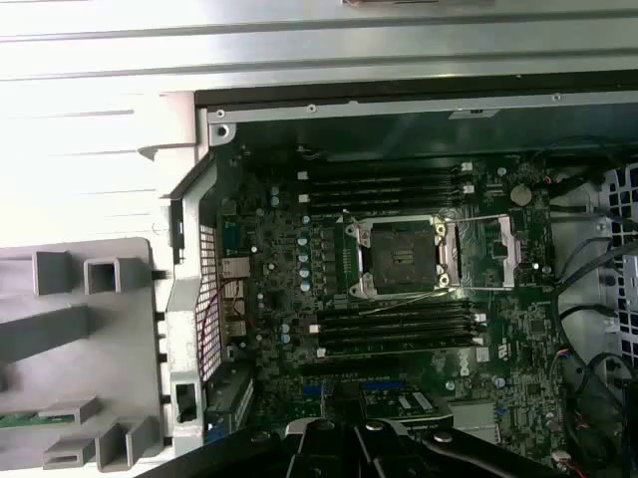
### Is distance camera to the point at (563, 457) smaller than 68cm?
yep

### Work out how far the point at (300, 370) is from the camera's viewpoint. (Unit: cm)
Estimated at 35.9cm.

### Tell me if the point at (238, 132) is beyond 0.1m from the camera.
yep

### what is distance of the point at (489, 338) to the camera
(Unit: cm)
Roughly 36.4cm from the viewpoint.

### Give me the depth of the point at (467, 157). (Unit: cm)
It's roughly 36.8cm from the lens.

